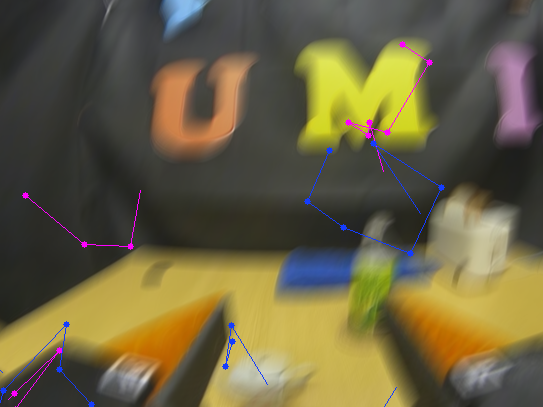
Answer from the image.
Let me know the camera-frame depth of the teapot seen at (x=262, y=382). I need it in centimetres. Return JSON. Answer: {"answer_cm": 24.2}
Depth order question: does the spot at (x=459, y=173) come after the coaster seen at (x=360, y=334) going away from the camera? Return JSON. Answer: {"answer": true}
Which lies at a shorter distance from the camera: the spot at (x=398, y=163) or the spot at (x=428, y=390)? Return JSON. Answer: {"answer": "spot at (x=428, y=390)"}
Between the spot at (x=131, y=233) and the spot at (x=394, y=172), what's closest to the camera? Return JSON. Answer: {"answer": "spot at (x=394, y=172)"}
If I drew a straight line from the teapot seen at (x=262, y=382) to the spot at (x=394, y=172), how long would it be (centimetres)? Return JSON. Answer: {"answer_cm": 61.4}
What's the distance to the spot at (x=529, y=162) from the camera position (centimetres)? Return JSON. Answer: {"answer_cm": 57.8}
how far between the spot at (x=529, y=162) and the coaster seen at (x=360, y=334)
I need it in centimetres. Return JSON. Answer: {"answer_cm": 68.8}
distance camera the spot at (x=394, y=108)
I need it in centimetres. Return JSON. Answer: {"answer_cm": 66.9}
